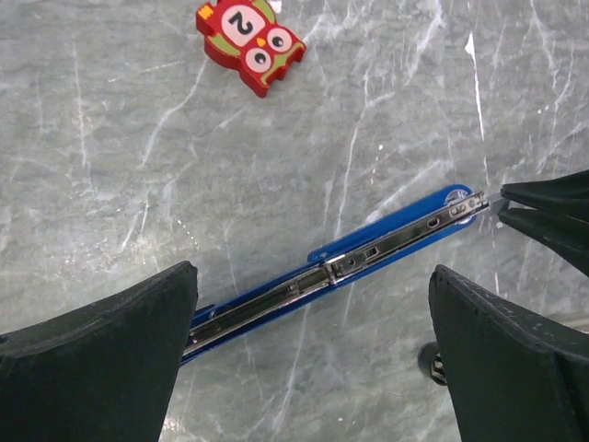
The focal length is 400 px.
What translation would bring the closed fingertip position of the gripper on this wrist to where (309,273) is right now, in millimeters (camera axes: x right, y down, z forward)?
(4, 17, 119)

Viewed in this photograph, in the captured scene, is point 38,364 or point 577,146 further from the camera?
point 577,146

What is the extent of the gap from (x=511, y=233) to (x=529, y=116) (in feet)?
0.376

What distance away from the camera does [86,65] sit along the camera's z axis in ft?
0.906

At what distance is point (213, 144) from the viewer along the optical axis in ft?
0.948

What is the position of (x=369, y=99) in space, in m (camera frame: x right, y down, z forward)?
(0.062, -0.098, 0.320)

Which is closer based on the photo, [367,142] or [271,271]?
[271,271]

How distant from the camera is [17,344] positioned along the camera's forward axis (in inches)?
3.10

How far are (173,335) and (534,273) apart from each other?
32.9cm

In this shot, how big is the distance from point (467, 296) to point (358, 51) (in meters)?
0.270

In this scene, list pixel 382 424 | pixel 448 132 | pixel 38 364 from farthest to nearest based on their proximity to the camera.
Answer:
pixel 448 132, pixel 382 424, pixel 38 364

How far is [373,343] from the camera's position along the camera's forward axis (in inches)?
11.76

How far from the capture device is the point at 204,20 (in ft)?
0.912

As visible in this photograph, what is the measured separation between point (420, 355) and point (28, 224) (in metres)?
0.287

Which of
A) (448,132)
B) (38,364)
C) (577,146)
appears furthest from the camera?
(577,146)

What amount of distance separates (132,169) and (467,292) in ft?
0.774

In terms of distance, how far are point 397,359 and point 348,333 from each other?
0.150 ft

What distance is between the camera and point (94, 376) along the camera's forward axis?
8.7cm

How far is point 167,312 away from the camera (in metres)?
0.124

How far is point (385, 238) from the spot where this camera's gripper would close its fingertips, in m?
0.142

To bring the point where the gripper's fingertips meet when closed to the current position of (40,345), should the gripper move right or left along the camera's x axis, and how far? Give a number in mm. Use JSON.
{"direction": "left", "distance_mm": 54}

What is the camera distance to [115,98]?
0.278m

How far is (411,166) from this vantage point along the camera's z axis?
0.322 meters

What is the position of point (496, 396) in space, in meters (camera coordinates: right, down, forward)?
(0.046, 0.040, 0.086)

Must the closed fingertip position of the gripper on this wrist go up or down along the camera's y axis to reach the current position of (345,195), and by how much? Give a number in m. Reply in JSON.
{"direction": "up", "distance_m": 0.038}

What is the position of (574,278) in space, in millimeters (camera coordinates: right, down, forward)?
(262, 54, 347)

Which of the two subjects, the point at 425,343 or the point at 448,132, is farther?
the point at 448,132
